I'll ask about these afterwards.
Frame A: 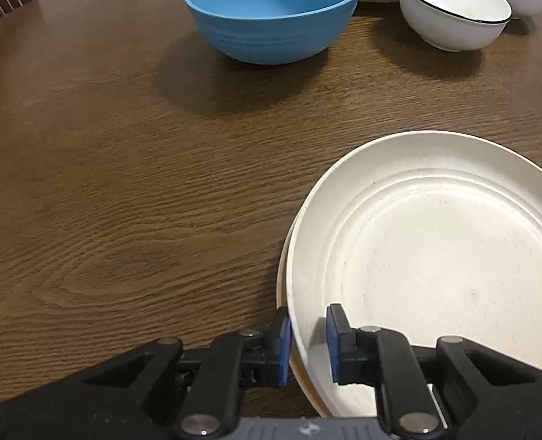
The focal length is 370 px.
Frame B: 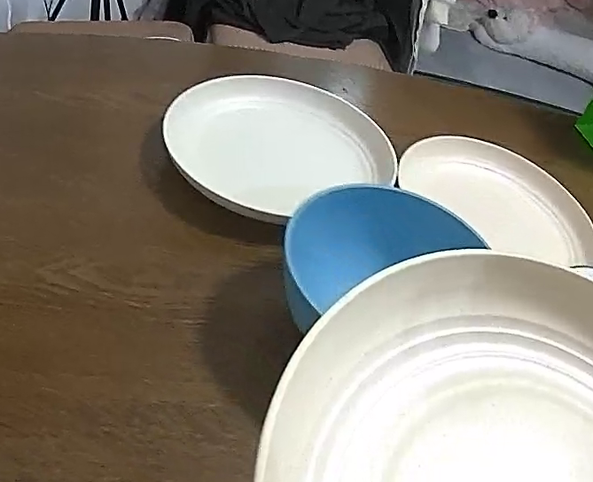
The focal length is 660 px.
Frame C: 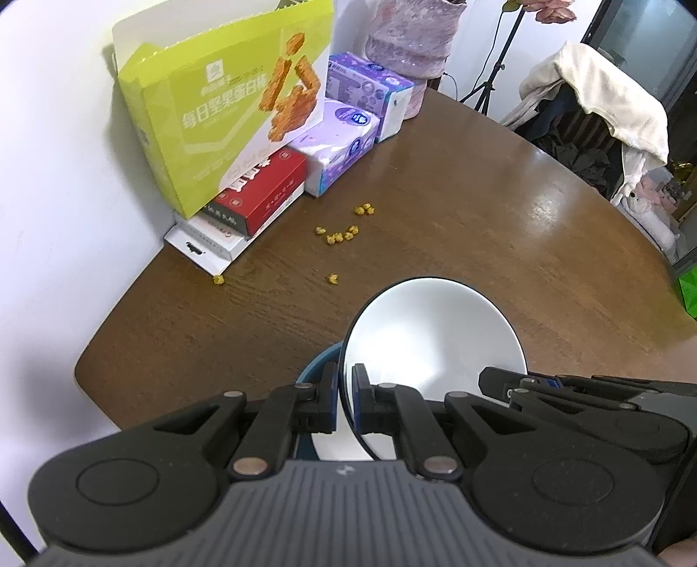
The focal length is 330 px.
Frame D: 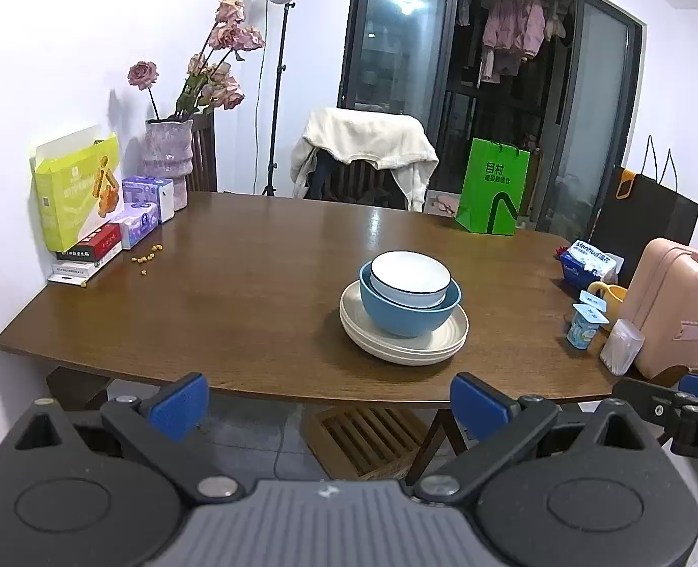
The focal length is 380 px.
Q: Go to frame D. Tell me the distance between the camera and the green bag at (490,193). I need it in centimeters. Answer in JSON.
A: {"answer_cm": 105.0}
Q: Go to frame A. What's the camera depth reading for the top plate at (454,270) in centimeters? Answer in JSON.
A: {"answer_cm": 18.9}
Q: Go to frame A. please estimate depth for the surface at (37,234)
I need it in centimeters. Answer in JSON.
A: {"answer_cm": 24.5}
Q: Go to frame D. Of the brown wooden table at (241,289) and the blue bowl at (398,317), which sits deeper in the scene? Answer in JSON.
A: {"answer": "brown wooden table"}
